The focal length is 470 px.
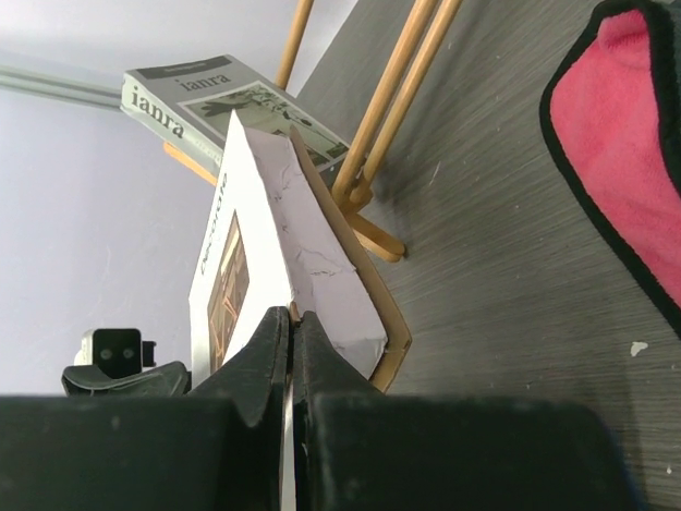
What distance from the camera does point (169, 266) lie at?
0.82 metres

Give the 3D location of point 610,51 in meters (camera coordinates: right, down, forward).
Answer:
(0.162, -0.123, 0.299)

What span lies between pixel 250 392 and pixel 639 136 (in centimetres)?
28.6

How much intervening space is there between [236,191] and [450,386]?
0.26 meters

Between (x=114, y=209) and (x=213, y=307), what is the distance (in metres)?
0.63

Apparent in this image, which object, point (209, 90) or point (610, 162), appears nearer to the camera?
point (610, 162)

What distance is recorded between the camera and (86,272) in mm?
756

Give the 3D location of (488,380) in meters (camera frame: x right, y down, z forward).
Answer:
(0.114, 0.097, 0.373)

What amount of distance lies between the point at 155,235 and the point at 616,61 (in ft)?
2.40

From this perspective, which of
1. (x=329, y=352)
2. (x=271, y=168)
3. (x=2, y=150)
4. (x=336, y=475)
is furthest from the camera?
(x=2, y=150)

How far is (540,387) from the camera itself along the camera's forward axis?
1.085 ft

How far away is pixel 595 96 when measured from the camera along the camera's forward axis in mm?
313

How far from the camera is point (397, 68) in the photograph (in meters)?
0.38

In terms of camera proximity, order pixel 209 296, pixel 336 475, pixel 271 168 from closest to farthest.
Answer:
pixel 336 475 → pixel 271 168 → pixel 209 296

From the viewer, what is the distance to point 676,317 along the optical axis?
258 mm

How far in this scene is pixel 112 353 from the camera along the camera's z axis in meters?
0.36

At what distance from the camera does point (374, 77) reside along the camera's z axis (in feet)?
1.97

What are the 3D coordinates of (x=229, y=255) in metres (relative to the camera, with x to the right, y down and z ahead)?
(-0.061, 0.000, 0.255)

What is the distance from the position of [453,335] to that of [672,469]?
0.597 ft

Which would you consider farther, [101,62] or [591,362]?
[101,62]

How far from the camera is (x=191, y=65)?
19.86 inches

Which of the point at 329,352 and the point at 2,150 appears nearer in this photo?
the point at 329,352

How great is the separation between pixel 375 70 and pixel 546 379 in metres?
0.43
